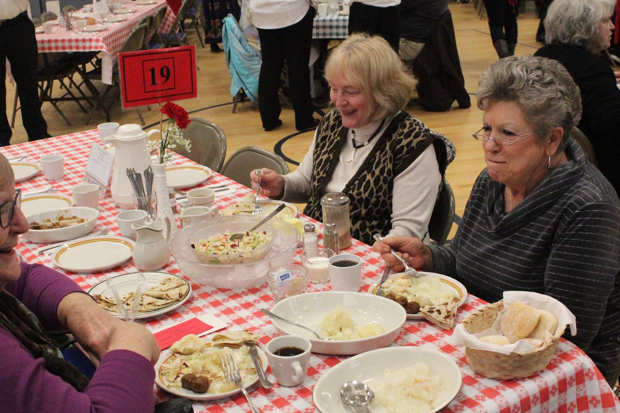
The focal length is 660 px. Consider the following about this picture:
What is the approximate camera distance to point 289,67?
637 centimetres

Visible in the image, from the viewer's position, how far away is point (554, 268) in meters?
1.78

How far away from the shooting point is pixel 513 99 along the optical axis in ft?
6.20

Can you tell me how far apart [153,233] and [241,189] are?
0.83 meters

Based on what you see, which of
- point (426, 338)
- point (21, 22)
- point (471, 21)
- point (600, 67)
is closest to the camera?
point (426, 338)

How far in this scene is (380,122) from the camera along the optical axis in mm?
2670

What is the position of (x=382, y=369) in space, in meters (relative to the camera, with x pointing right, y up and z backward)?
(0.16, -0.37, -1.49)

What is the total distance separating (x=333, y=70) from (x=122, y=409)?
1.76m

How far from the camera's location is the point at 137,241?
2092mm

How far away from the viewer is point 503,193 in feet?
6.84

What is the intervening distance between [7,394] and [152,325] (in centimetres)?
69

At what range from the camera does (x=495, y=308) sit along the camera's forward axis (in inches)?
62.3

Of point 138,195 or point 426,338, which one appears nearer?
point 426,338

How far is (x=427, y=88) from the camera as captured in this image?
689cm

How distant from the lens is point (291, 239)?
2.13m

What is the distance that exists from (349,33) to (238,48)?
1316 mm

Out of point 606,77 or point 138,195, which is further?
point 606,77

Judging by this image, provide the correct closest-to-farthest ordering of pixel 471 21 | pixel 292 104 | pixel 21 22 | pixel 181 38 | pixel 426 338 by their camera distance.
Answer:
pixel 426 338, pixel 21 22, pixel 292 104, pixel 181 38, pixel 471 21

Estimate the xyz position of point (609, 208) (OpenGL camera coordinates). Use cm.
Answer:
(79, 0, -175)

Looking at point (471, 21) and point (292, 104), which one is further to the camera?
point (471, 21)

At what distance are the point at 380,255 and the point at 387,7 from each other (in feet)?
14.5

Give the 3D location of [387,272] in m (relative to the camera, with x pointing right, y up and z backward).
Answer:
(0.23, -0.20, -1.99)

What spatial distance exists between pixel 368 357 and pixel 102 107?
21.7ft
